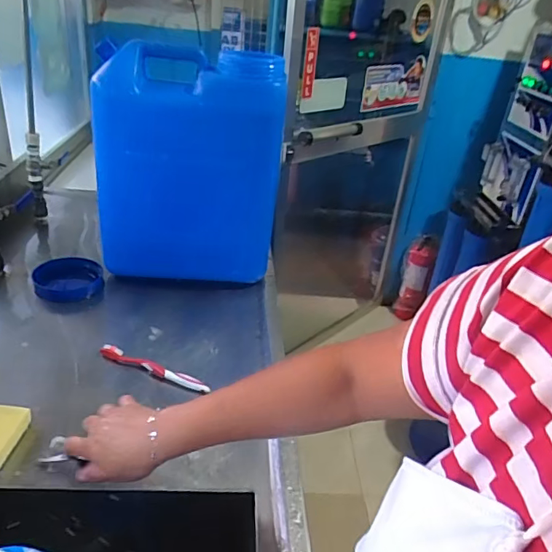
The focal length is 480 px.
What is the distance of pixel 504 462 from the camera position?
242 millimetres

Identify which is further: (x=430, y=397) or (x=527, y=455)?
(x=430, y=397)

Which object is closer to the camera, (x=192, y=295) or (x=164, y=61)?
(x=164, y=61)

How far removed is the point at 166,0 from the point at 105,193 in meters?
1.311

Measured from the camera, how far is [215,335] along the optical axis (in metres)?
0.827

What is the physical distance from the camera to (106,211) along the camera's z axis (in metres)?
0.857

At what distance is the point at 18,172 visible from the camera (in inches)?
46.47

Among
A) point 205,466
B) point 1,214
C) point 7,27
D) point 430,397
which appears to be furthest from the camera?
point 7,27

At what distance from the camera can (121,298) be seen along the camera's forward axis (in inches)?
35.41

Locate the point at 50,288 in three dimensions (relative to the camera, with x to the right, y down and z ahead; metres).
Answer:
(-0.406, 0.023, 0.868)

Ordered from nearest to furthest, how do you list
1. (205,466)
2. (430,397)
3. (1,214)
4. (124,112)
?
1. (430,397)
2. (205,466)
3. (124,112)
4. (1,214)

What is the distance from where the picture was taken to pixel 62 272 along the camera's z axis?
35.72 inches

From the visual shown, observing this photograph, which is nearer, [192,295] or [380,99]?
[192,295]

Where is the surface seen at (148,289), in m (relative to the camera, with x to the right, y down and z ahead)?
(-0.248, 0.026, 0.936)

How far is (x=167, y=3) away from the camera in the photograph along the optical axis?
5.959 ft

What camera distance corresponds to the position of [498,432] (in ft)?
0.813

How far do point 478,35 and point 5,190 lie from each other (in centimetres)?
184.6

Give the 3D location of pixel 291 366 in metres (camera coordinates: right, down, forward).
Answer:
(0.015, 0.092, 0.491)

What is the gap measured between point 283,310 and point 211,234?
156.6 cm

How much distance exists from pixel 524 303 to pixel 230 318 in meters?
0.654

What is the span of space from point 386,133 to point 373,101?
0.545ft

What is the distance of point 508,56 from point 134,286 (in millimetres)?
1894

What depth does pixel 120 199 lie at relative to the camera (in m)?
0.850
